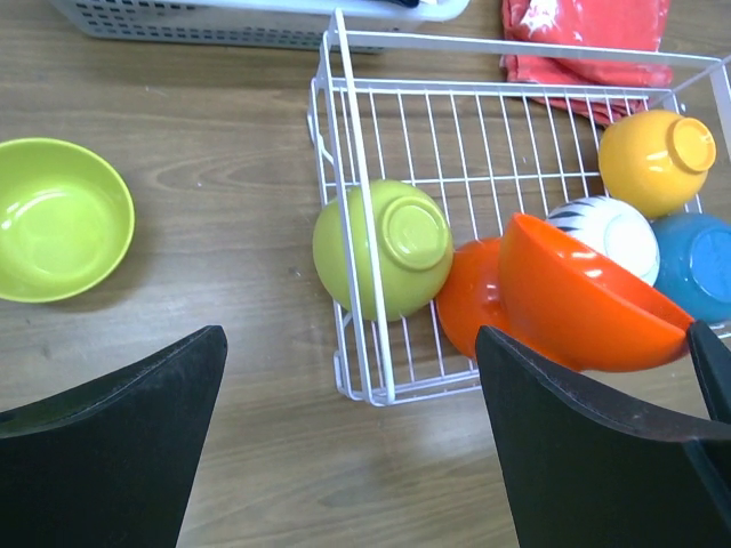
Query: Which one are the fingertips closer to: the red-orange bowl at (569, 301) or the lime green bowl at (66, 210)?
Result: The red-orange bowl
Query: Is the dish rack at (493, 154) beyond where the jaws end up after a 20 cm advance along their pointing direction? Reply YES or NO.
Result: YES
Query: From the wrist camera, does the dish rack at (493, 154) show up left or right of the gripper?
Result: Right
